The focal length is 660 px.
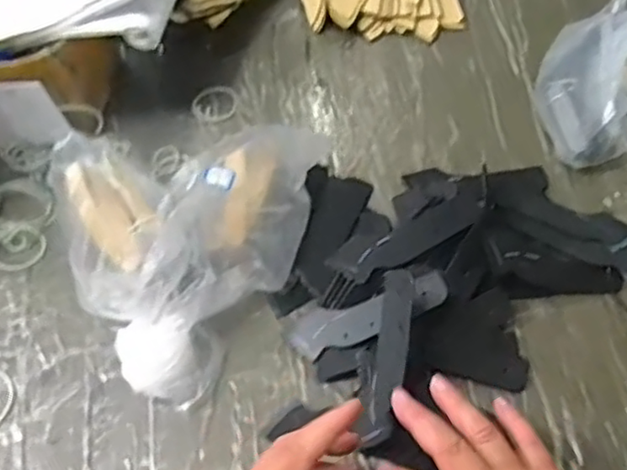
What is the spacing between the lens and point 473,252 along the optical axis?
0.485 metres

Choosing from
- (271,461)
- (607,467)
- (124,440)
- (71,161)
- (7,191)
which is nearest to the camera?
(271,461)

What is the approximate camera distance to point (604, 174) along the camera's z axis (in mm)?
565

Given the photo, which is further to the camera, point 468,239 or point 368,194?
point 368,194

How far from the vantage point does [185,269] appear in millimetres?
455

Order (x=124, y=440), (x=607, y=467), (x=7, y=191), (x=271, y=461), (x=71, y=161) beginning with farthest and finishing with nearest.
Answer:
(x=7, y=191), (x=71, y=161), (x=124, y=440), (x=607, y=467), (x=271, y=461)

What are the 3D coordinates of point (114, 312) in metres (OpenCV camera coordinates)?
(-0.137, 0.056, 0.472)

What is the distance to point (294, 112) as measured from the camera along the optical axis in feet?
2.063

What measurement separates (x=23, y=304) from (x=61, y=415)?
10.2 centimetres

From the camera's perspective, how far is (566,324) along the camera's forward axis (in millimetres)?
476

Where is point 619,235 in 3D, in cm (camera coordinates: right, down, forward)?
(25.2, 0.0, 52.1)

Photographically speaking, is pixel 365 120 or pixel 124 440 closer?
pixel 124 440

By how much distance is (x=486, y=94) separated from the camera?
2.066ft

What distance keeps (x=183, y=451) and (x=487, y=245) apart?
26.4 centimetres

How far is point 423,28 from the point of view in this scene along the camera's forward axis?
0.674 meters

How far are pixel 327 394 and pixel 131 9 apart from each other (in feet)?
1.067

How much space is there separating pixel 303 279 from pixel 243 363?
81mm

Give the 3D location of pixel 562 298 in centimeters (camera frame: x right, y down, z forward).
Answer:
(19.3, 4.9, 48.8)

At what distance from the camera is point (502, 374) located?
18.02 inches

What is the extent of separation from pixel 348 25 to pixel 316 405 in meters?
0.385

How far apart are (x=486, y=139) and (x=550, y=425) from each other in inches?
10.77

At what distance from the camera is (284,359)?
48.0cm

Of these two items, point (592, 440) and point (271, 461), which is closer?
point (271, 461)
